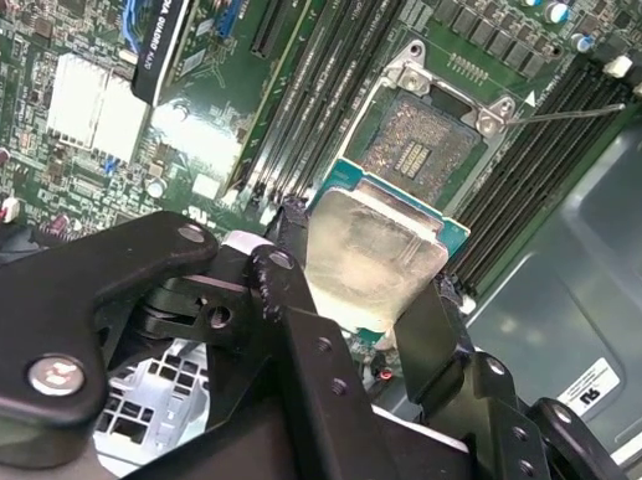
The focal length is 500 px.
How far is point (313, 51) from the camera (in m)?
0.238
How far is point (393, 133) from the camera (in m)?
0.259
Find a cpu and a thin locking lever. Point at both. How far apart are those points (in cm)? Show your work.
Cpu: at (371, 254), depth: about 14.3 cm
Thin locking lever: at (574, 114), depth: about 25.1 cm
Offset across the image: about 14.0 cm
Depth offset = 25.1 - 14.3 = 10.8 cm
Total distance = sqrt(offset across the image^2 + depth offset^2) = sqrt(14.0^2 + 10.8^2) = 17.7 cm
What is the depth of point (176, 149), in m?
0.267
